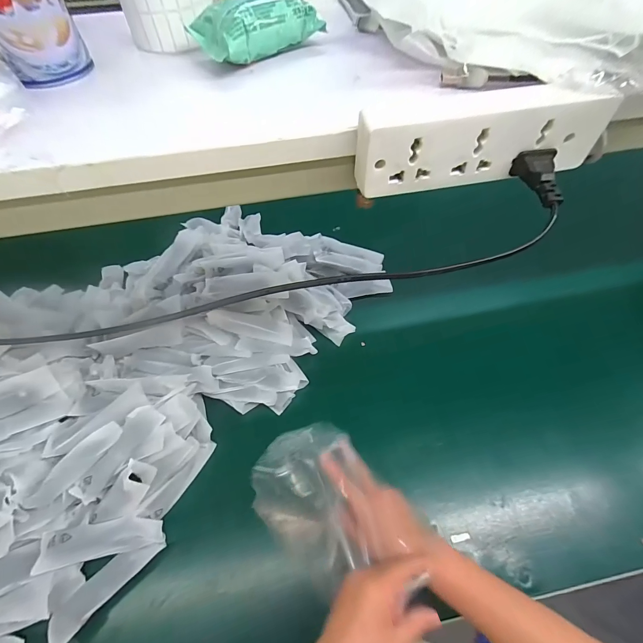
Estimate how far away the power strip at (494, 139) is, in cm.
22.4
